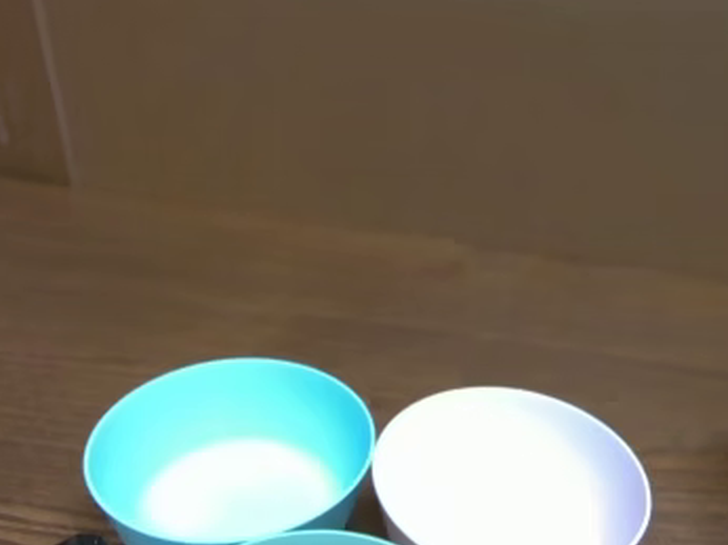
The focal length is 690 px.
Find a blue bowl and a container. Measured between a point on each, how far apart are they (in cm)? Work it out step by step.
Blue bowl: pixel (228, 451), depth ≈ 34.7 cm
Container: pixel (512, 491), depth ≈ 34.2 cm
Offset across the image ≈ 14.5 cm
Depth offset = 34.7 - 34.2 = 0.5 cm
Straight-line distance = √(offset across the image² + depth offset²) = √(14.5² + 0.5²) = 14.5 cm
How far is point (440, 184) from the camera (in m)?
0.596
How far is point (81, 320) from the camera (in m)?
0.446
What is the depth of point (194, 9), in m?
0.548
